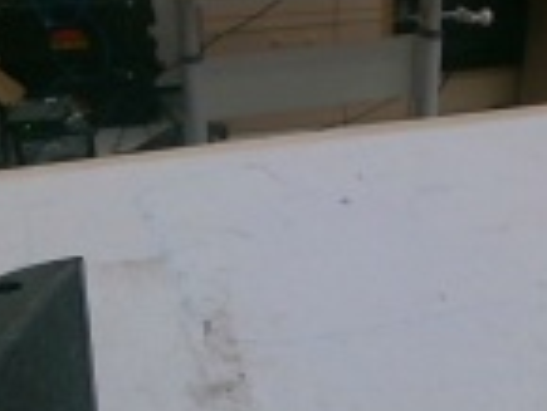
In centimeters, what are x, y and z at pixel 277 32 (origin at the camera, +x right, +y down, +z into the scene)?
(1.5, -52.6, 260.5)

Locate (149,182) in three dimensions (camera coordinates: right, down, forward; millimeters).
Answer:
(-63, -11, 426)

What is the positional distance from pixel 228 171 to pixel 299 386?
203mm

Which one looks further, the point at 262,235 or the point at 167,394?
the point at 262,235

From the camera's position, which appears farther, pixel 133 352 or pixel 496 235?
pixel 496 235

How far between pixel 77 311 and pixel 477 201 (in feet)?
1.003

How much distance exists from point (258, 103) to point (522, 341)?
178.8 cm

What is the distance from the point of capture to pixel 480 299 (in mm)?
298

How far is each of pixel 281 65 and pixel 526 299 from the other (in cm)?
175.9

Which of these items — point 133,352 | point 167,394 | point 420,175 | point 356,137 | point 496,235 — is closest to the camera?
point 167,394

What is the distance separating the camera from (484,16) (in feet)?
6.584

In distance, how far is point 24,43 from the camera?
107.04 inches

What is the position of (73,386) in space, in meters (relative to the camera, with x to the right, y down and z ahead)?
(-0.025, 0.022, 0.100)

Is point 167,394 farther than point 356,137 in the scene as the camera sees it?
No

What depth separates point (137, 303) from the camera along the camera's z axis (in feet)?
1.005

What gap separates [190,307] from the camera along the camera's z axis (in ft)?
0.993

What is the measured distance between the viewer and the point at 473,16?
1.992m

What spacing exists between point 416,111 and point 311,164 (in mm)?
1716

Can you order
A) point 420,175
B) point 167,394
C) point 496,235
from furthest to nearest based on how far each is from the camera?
point 420,175 → point 496,235 → point 167,394

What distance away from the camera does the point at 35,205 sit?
40.2 centimetres

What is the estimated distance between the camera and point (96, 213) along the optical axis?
1.278 feet

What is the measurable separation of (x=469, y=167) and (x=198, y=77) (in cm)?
150.0

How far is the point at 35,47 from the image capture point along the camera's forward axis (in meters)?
2.726
